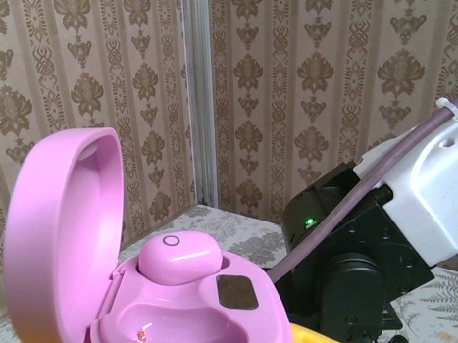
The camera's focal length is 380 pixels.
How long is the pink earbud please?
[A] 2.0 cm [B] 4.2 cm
A
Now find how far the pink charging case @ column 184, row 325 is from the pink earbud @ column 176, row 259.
1.6 cm.
